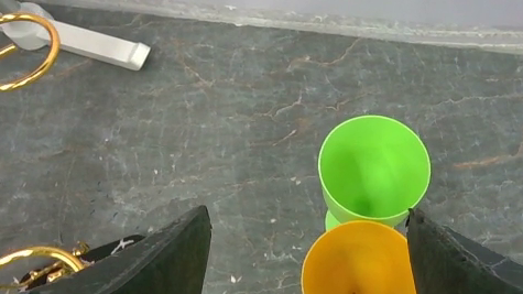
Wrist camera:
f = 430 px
The fingertips would draw level with the yellow bowl at (358, 286) after a forward move of 3.4 in.
The off-center distance of the yellow bowl at (358, 286) from the gripper centerline is 1.7 in right.
